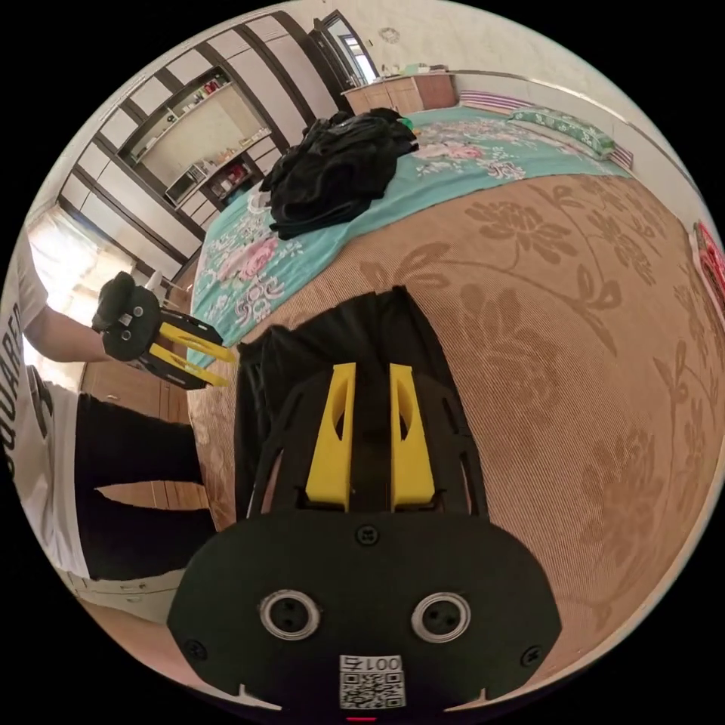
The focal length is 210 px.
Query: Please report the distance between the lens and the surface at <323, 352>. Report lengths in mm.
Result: around 255 millimetres
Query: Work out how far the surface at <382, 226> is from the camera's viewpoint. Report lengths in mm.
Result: around 322 millimetres
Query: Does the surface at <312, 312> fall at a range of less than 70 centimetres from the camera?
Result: yes
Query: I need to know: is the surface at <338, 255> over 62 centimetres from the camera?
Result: no
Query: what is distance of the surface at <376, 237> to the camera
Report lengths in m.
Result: around 0.317 metres
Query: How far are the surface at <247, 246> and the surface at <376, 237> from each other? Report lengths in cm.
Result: around 38.9 centimetres
